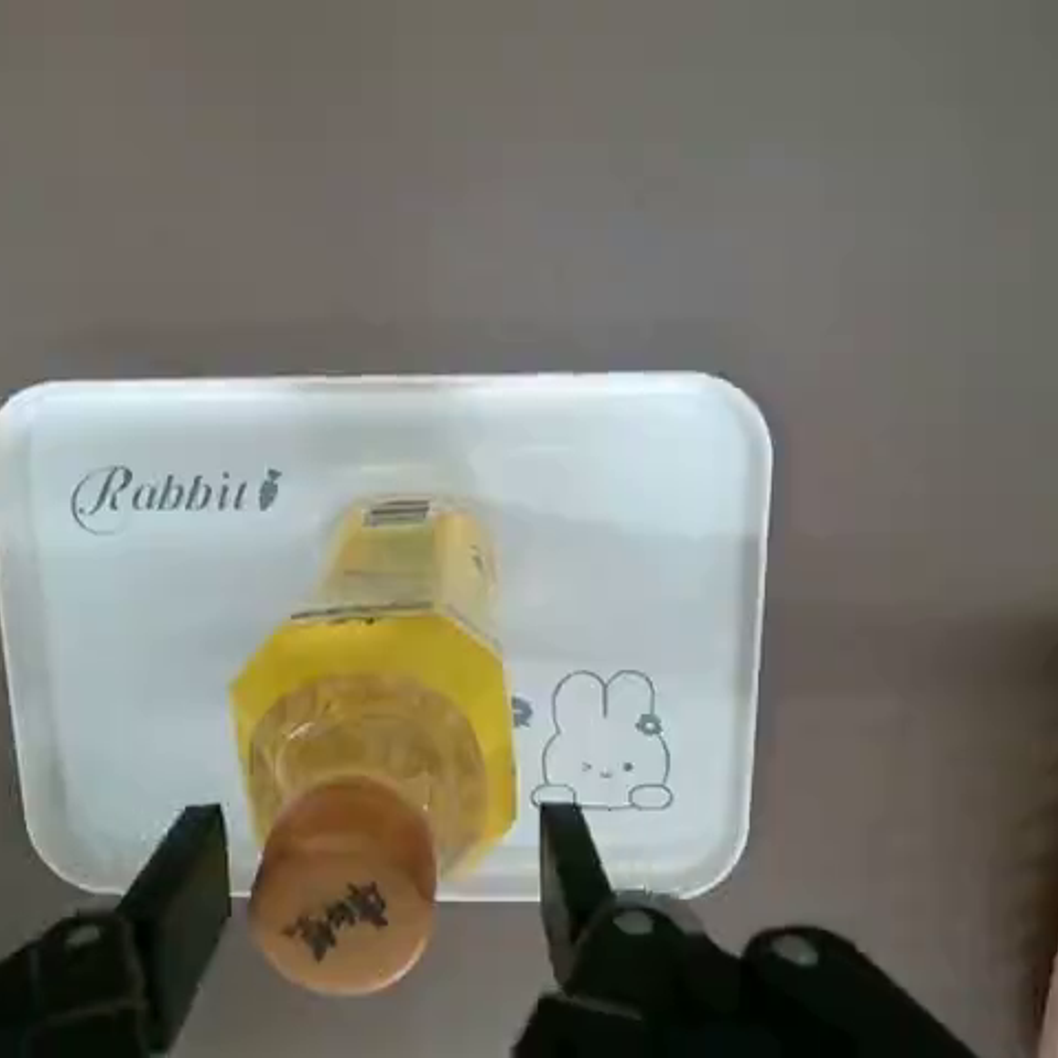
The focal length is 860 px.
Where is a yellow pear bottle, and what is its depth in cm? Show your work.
Location: (371, 706)
Edge pixels: (241, 756), (509, 734)
Apparent size = √((509 - 241)² + (756 - 734)²) = 269 px
Actual size ≈ 5.4 cm
Distance = focal length · actual size / apparent size = 860 · 5.4 / 269 = 17.3 cm
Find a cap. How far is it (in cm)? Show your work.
Location: (347, 880)
Edge pixels: (325, 993), (367, 781)
Apparent size = √((367 - 325)² + (993 - 781)²) = 216 px
Actual size ≈ 3.4 cm
Distance = focal length · actual size / apparent size = 860 · 3.4 / 216 = 13.5 cm
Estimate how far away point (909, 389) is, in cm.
32.1
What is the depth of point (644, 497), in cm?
33.1
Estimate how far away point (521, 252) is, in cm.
31.8
